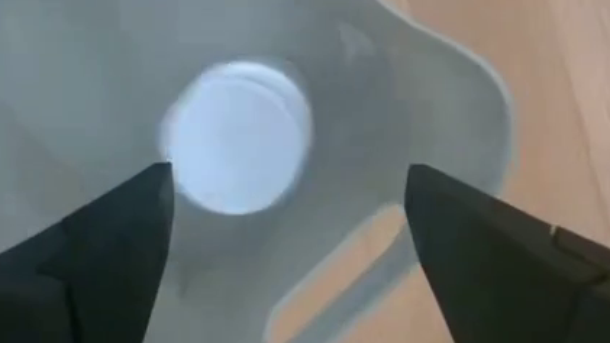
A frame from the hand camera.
Which way is the basket at (3, 35) from the gripper, left or right? Tell me briefly.
From what I can see, left.
Which direction, up or down in its own view, must the hand go to point right at the basket at (3, 35)? Tell me briefly.
Nudge it up.
At what distance from the camera does the basket at (3, 35) appear? Tell me briefly.
20.8 cm from the camera.
